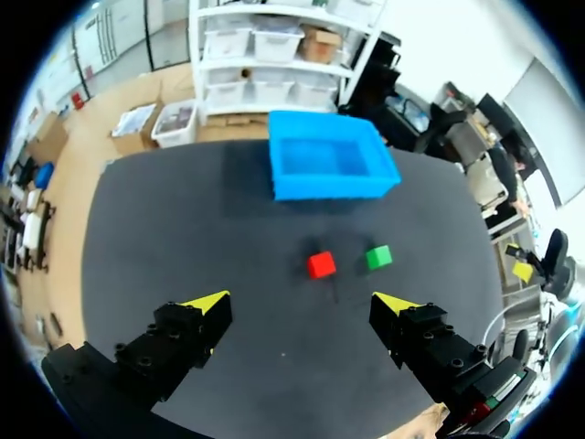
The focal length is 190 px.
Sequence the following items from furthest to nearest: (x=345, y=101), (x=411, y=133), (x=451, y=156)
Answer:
(x=451, y=156) → (x=345, y=101) → (x=411, y=133)

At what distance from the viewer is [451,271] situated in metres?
0.35

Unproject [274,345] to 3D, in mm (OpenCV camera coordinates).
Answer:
(-37, 174, 235)

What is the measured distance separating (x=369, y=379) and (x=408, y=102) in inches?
75.67

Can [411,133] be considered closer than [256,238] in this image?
No

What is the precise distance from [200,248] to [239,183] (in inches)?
5.13

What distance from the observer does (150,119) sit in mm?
905

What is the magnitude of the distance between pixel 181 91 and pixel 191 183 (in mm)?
2029

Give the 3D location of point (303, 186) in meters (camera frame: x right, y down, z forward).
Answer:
(0.003, -0.058, 0.294)

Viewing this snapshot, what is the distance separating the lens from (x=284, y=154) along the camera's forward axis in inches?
14.36

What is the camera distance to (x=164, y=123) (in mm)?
1031

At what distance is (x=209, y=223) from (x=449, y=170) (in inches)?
29.16

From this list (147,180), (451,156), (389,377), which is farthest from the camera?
(451,156)

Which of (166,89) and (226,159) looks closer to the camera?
(226,159)

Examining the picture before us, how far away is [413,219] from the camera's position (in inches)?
15.03

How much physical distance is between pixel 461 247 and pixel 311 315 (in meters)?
0.45

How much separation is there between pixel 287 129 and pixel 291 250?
0.24 m

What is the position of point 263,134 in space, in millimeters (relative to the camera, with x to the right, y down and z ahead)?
(-280, -671, 1331)

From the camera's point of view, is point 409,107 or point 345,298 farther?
point 409,107

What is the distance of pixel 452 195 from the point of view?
0.47m

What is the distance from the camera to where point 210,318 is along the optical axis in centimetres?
8.0

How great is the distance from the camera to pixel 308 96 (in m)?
1.24

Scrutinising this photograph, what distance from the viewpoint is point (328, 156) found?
1.275 ft
